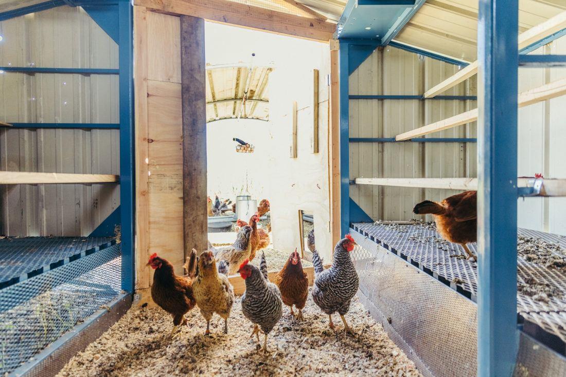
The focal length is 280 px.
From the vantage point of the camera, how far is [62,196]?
2.32m

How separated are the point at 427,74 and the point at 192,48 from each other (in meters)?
2.50

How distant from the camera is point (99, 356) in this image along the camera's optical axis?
5.35 ft

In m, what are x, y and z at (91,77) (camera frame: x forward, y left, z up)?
(2.32, 1.59, 0.92)

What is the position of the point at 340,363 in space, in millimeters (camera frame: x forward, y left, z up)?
(1613, -333, -1008)

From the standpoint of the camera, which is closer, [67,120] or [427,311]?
[427,311]

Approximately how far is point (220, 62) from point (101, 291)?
388 centimetres

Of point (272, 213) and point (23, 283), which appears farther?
point (272, 213)

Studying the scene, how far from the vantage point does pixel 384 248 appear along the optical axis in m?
2.04

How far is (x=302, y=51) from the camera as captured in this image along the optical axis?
3719 mm

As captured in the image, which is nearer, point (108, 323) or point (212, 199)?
point (108, 323)

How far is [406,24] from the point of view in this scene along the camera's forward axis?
2.63m

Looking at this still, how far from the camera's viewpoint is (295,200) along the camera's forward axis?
391cm

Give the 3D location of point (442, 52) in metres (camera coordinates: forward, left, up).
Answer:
(2.97, -1.70, 1.45)

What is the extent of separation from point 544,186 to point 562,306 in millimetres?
474

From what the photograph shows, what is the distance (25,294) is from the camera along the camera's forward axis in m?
1.34

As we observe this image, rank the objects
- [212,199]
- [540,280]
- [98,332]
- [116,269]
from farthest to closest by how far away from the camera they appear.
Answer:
1. [212,199]
2. [116,269]
3. [98,332]
4. [540,280]

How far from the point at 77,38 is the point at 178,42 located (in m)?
0.79

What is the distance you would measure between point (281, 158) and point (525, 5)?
10.2ft

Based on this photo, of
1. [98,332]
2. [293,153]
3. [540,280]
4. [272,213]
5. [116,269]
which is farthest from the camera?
[272,213]

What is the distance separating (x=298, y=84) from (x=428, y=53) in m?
1.59

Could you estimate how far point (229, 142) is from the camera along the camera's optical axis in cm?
945

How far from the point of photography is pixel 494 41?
2.99ft
